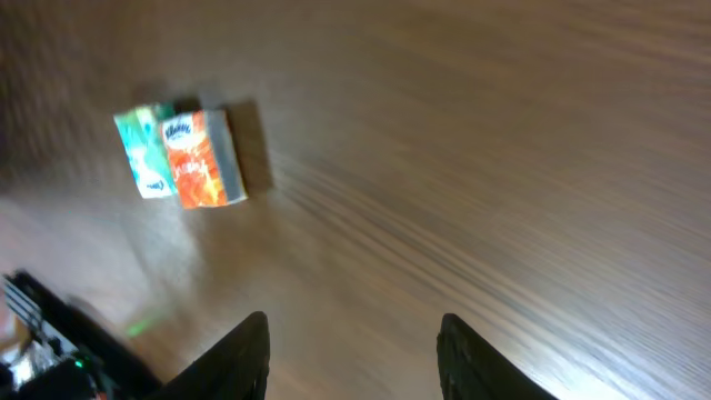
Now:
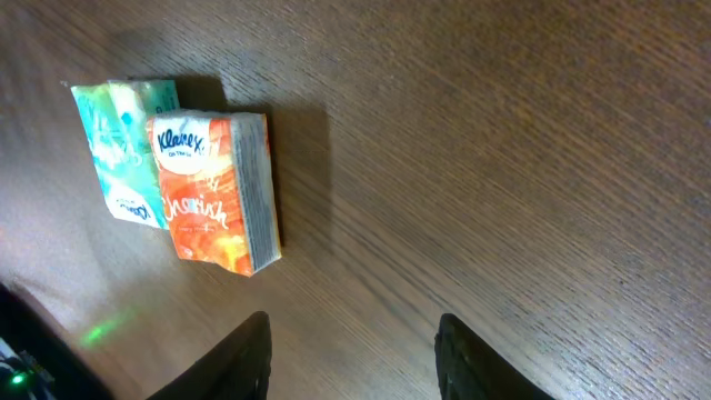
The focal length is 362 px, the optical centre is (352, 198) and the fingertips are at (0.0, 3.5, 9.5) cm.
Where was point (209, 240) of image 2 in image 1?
[200, 187]
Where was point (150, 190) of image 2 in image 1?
[163, 168]
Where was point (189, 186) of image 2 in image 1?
[185, 155]
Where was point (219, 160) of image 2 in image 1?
[199, 134]
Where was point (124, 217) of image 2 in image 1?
[150, 195]
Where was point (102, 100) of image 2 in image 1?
[132, 120]
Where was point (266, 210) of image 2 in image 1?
[231, 164]
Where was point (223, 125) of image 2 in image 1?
[199, 113]
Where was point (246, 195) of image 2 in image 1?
[217, 153]
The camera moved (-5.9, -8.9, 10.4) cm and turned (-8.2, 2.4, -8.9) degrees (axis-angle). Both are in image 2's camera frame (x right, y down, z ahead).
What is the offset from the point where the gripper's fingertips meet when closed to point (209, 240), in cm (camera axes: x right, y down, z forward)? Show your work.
Same point in image 1: (200, 187)
Lens distortion: small
Without the rotation = (200, 187) rotated by (8.2, -2.4, 8.9) degrees = (186, 108)
Disparity in y = 108 - 240 = -132 px
Pixels from centre = 108 - 198 = -90 px
Depth = (focal length * move down - pixels from centre * move ahead) / disparity = (362 * (-8.9) - (-90) * 10.4) / (-132) = (-3221.8 - (-936)) / (-132) = -2285.8 / (-132) = 17.3 cm
Right of the camera = (x - centre x) * depth / focal length = (209 - 352) * 17.3 / 362 = -6.8 cm
Down from the camera = (y - centre y) * depth / focal length = (240 - 198) * 17.3 / 362 = 2.0 cm
Offset = (right, down, depth) - fingertips = (-6.8, 2.0, 17.3) - (0.0, 3.5, 9.5) = (-6.8, -1.5, 7.8) cm
If I closed now, would that point be between the fingertips? no
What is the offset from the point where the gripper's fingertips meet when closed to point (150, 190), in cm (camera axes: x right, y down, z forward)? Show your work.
Same point in image 1: (163, 168)
Lens distortion: small
Without the rotation = (163, 168) rotated by (8.2, -2.4, 8.9) degrees = (149, 82)
Disparity in y = 82 - 190 = -108 px
Pixels from centre = 82 - 198 = -116 px
Depth = (focal length * move down - pixels from centre * move ahead) / disparity = (362 * (-8.9) - (-116) * 10.4) / (-108) = (-3221.8 - (-1206.4)) / (-108) = -2015.4 / (-108) = 18.7 cm
Right of the camera = (x - centre x) * depth / focal length = (150 - 352) * 18.7 / 362 = -10.4 cm
Down from the camera = (y - centre y) * depth / focal length = (190 - 198) * 18.7 / 362 = -0.4 cm
Offset = (right, down, depth) - fingertips = (-10.4, -0.4, 18.7) - (0.0, 3.5, 9.5) = (-10.4, -3.9, 9.2) cm
If I closed now, would that point be between the fingertips? no
